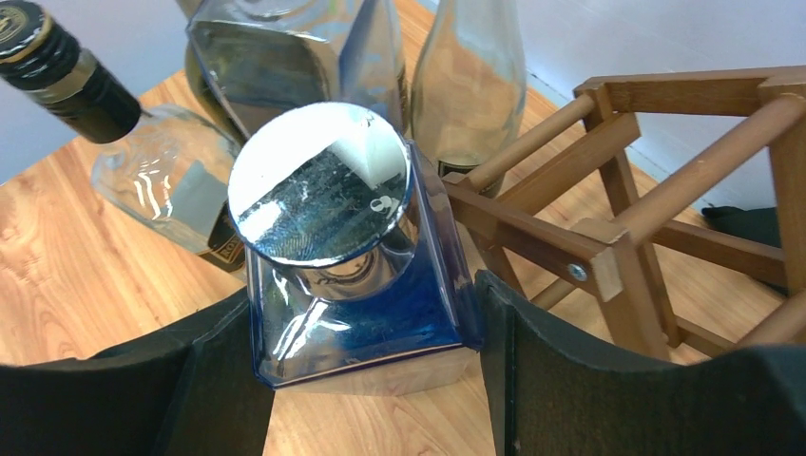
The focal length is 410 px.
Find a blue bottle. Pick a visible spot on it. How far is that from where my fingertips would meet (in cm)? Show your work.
Where the fingertips would meet: at (382, 279), depth ≈ 14.9 cm
Blue bottle: at (368, 328), depth ≈ 9.7 cm
Ahead = object depth - fingertip depth = 9.7 - 14.9 = -5.2 cm
Right of the fingertips ≈ -0.1 cm
Down from the fingertips ≈ 0.5 cm
Distance = sqrt(ahead^2 + right^2 + down^2) = sqrt((-5.2)^2 + (-0.1)^2 + 0.5^2) = 5.2 cm
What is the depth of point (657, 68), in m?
0.35
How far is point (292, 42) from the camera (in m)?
0.13
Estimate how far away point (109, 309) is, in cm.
39.5
